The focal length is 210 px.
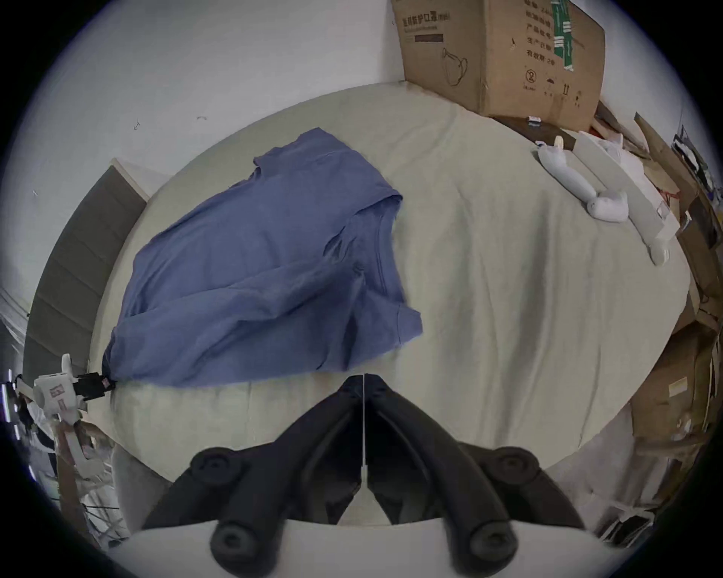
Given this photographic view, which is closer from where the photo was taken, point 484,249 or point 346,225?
point 484,249

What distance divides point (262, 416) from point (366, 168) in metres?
0.325

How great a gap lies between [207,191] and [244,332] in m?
0.449

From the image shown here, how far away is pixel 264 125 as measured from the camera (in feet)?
1.915

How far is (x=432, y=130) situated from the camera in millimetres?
319

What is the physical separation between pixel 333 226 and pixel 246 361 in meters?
0.166

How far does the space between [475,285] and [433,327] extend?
5.5 centimetres

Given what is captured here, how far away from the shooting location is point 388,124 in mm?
355

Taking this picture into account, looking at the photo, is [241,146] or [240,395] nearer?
[240,395]

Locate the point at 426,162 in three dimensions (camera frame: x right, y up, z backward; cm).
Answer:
(9.5, 18.6, -26.8)

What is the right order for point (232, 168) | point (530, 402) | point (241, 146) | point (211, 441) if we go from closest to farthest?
point (530, 402) < point (211, 441) < point (232, 168) < point (241, 146)

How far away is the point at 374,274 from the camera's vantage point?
0.649 ft

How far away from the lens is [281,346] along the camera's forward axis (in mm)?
173

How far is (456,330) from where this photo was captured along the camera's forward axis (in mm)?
160

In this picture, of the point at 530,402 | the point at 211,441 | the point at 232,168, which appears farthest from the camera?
the point at 232,168

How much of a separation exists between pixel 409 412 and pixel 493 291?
0.479ft

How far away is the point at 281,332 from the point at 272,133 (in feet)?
2.017

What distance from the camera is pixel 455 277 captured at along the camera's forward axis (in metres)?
0.181

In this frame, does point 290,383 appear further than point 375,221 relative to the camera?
No

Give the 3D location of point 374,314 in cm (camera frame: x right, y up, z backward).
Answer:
(1.1, -2.1, -17.7)

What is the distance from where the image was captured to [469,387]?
0.454 feet

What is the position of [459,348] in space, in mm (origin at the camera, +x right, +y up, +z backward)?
(77, -46, -153)

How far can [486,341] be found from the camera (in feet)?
0.491
